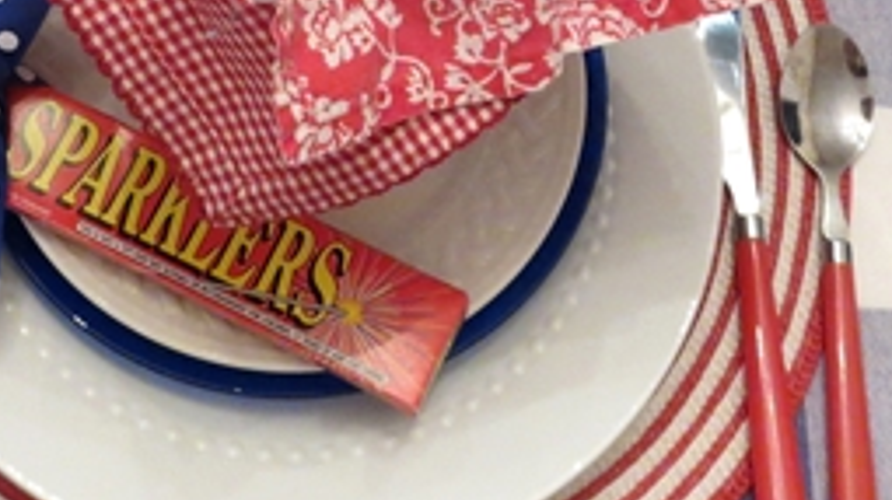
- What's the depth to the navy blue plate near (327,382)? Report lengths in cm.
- 79.0 cm
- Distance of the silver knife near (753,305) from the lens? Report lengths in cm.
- 82.9 cm
